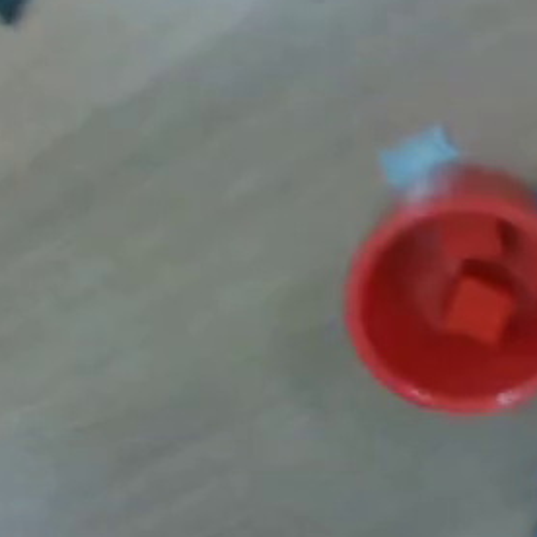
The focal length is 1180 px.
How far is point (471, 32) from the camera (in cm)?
50.8
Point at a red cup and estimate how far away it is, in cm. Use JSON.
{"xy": [467, 304], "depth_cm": 52.4}
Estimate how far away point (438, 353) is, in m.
0.540
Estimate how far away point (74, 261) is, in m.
0.586
